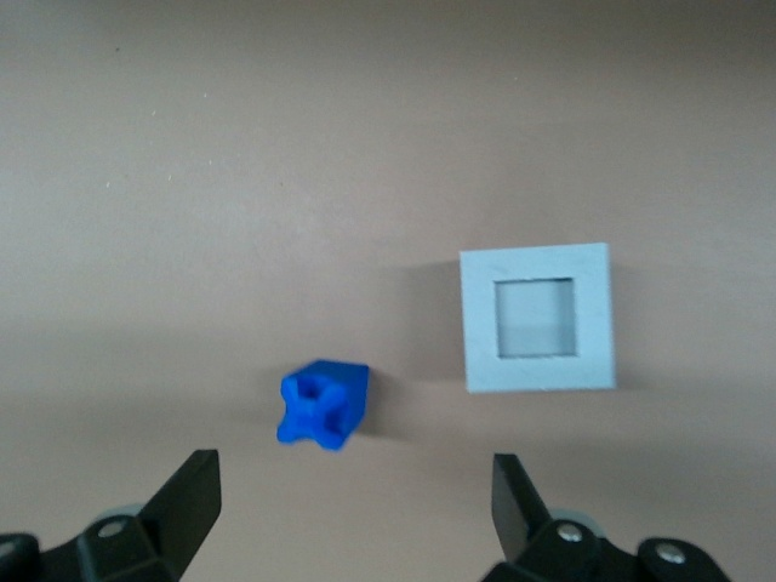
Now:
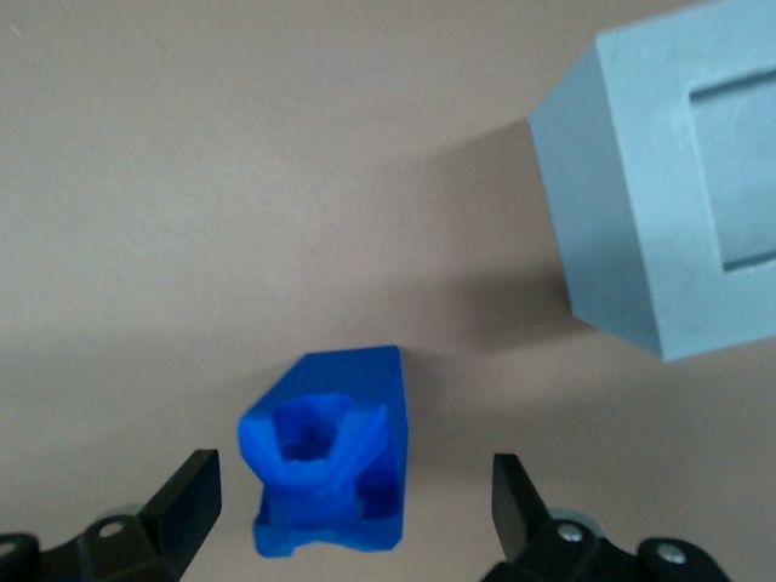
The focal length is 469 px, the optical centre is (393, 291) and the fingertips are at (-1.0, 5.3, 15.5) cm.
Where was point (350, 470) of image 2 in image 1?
[325, 409]
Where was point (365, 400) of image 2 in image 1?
[340, 382]
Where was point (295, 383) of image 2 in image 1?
[310, 370]
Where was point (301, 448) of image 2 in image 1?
[306, 395]
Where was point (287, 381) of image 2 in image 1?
[308, 369]
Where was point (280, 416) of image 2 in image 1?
[300, 381]
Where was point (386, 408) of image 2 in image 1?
[349, 388]
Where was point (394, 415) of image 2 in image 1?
[354, 394]
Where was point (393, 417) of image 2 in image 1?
[352, 394]
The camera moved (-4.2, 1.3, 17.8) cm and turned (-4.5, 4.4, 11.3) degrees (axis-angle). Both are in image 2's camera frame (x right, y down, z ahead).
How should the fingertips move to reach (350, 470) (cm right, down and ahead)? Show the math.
Same point in image 1: (325, 409)
Lens distortion: small
Without the rotation = (325, 409) rotated by (4.5, -4.4, -11.3) degrees = (310, 386)
Shift in y = 386 - 470 = -84 px
Pixels from centre = 386 - 291 = 95 px
Depth = (focal length × move down - pixels from centre × move ahead) / shift = (469 × 1.3 - 95 × 17.8) / (-84) = (609.7 - 1691) / (-84) = -1081.3 / (-84) = 12.9 cm
Right of the camera = (x - centre x) × depth / focal length = (350 - 393) × 12.9 / 469 = -1.2 cm
Down from the camera = (y - centre y) × depth / focal length = (470 - 291) × 12.9 / 469 = 4.9 cm
From the fingertips = (right, down, depth) - fingertips = (-1.2, 4.9, 12.9) - (-1.0, 5.3, 15.5) = (-0.2, -0.4, -2.6) cm
Is that point where the fingertips would close? maybe
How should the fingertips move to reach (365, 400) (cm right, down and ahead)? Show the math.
Same point in image 1: (340, 382)
Lens distortion: small
Without the rotation = (340, 382) rotated by (4.5, -4.4, -11.3) degrees = (320, 357)
Shift in x = 320 - 365 = -45 px
Pixels from centre = 320 - 393 = -73 px
Depth = (focal length × move right - pixels from centre × move ahead) / shift = (469 × (-4.2) - (-73) × 17.8) / (-45) = (-1969.8 - (-1299.4)) / (-45) = -670.4 / (-45) = 14.9 cm
Right of the camera = (x - centre x) × depth / focal length = (365 - 393) × 14.9 / 469 = -0.9 cm
Down from the camera = (y - centre y) × depth / focal length = (400 - 291) × 14.9 / 469 = 3.5 cm
From the fingertips = (right, down, depth) - fingertips = (-0.9, 3.5, 14.9) - (-1.0, 5.3, 15.5) = (0.1, -1.8, -0.6) cm
Is that point where the fingertips would close? no
